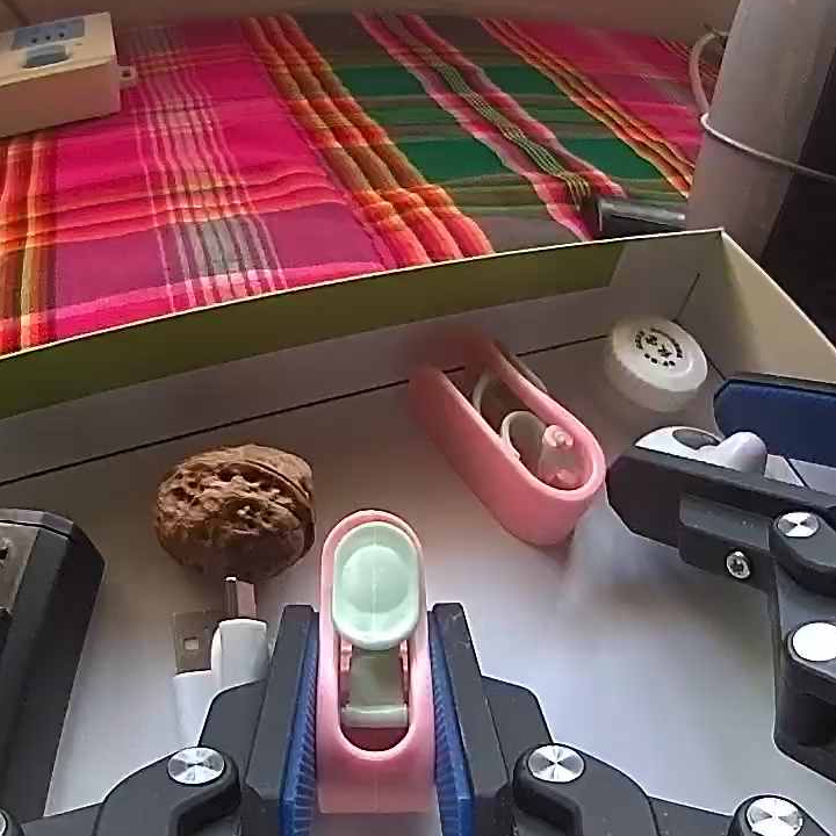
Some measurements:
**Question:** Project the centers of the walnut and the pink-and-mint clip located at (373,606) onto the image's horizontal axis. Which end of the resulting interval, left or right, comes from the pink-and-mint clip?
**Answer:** Right

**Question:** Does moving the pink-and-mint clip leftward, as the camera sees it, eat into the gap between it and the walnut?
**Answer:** Yes

